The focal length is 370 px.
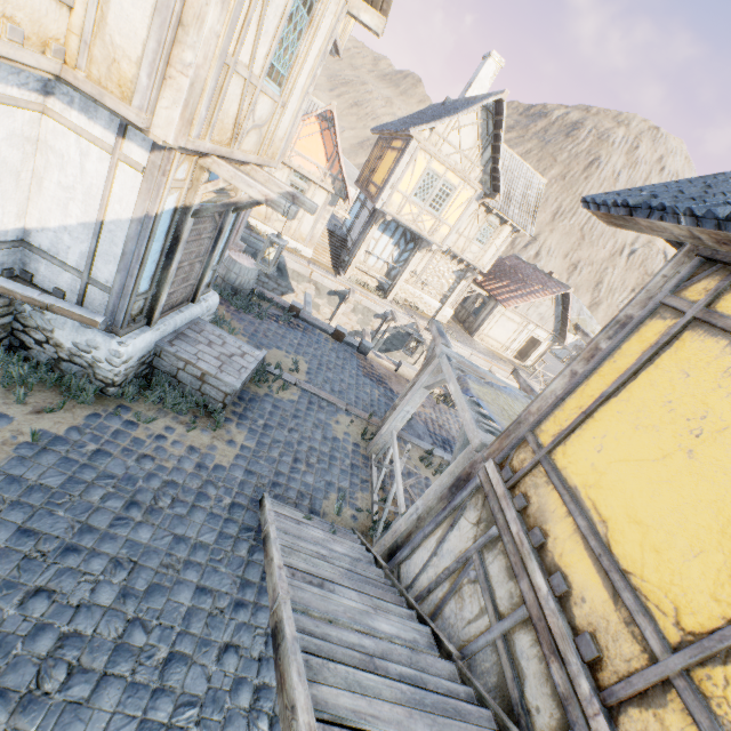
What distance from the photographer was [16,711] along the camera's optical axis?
303 cm

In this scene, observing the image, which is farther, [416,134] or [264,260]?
[416,134]

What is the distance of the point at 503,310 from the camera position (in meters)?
24.4

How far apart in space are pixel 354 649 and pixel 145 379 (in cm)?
581

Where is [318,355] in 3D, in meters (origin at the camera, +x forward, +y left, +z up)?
(10.91, 1.41, 0.29)

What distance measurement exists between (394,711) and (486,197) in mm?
18864

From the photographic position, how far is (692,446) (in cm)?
255

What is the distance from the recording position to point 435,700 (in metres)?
2.53

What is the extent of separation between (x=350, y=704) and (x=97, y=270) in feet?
19.2

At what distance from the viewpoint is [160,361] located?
651cm

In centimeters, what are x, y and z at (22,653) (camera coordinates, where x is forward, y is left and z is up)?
(329, 308, -259)

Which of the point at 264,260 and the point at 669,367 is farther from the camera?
the point at 264,260

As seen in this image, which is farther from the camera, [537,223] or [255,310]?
[537,223]

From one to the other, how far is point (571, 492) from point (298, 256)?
1714 cm

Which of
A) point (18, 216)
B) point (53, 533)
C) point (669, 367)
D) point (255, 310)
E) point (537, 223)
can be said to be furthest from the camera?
point (537, 223)

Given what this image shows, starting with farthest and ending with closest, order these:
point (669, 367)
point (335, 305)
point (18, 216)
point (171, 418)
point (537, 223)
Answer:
point (537, 223) > point (335, 305) > point (171, 418) > point (18, 216) > point (669, 367)

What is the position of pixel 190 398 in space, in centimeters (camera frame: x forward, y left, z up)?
(665, 319, -59)

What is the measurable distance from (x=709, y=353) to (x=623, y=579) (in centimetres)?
178

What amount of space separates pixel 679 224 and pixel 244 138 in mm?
5558

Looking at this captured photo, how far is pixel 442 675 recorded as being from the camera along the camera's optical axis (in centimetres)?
299

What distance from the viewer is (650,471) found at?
2.72 metres

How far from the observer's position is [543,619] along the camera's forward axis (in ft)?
9.25

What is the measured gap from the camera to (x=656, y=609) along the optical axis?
2.30 metres
